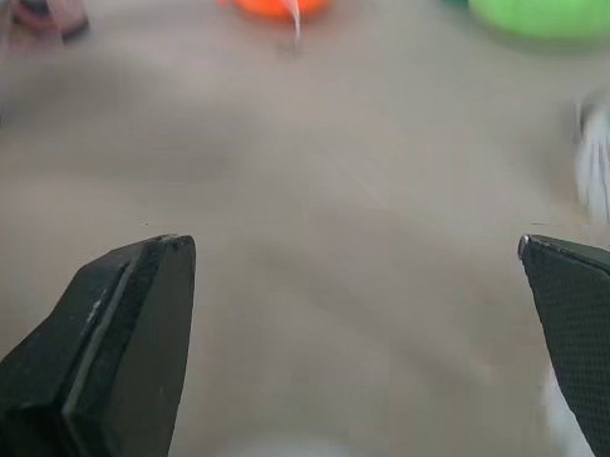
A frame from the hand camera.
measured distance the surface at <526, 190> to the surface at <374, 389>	4.9 inches.
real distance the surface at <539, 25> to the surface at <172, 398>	12.6 inches.
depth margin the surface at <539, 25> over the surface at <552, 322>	8.4 inches.
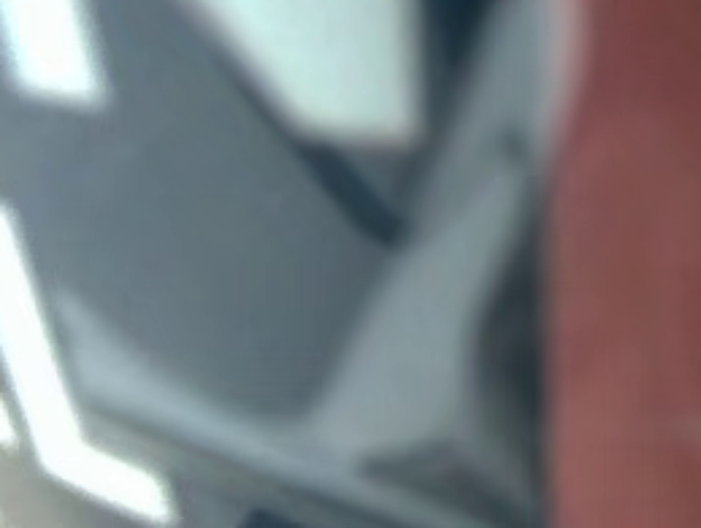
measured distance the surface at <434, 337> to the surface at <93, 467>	0.7 inches.
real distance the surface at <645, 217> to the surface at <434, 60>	0.4 inches.
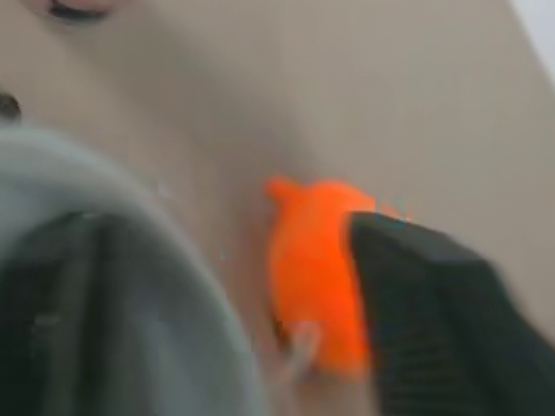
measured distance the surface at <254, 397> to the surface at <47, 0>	10.2 inches.
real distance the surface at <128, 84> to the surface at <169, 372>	10.1 inches.
